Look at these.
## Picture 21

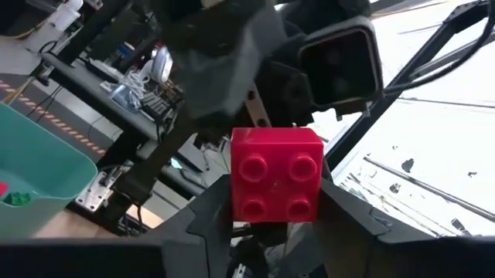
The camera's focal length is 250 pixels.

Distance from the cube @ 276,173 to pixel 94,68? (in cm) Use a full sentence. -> The cube @ 276,173 lies at a distance from pixel 94,68 of about 120.2 cm.
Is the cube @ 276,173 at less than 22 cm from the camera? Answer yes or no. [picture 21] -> Yes.
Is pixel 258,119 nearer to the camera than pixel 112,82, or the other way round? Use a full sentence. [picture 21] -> Depth-wise, of pixel 112,82 and pixel 258,119, the nearer is pixel 258,119.
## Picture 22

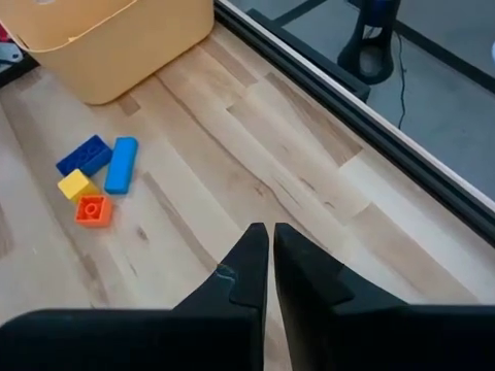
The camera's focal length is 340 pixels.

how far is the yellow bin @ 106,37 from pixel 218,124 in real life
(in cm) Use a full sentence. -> Going straight from pixel 218,124 to the yellow bin @ 106,37 covers 16.9 cm.
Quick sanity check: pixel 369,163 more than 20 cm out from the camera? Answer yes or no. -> Yes.
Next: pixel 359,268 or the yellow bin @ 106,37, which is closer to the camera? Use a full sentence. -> Of the two, pixel 359,268 and the yellow bin @ 106,37, the one nearest the camera is pixel 359,268.
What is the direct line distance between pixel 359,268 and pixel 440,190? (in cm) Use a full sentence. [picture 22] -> The estimated distance from pixel 440,190 to pixel 359,268 is 12.3 cm.
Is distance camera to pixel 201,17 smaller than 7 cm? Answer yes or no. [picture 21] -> No.
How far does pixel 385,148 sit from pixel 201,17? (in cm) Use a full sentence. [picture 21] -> The actual distance between pixel 201,17 and pixel 385,148 is close to 487.0 cm.
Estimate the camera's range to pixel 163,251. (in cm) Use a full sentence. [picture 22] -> Measured from the camera, pixel 163,251 is 37.4 cm away.
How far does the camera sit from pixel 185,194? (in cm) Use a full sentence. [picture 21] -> Seen from the camera, pixel 185,194 lies at a depth of 105.5 cm.
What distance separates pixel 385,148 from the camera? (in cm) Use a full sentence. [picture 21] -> Pixel 385,148 is at a depth of 435.5 cm.
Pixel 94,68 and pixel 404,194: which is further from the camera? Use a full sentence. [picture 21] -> Between pixel 404,194 and pixel 94,68, the one that lies farther from the camera is pixel 404,194.
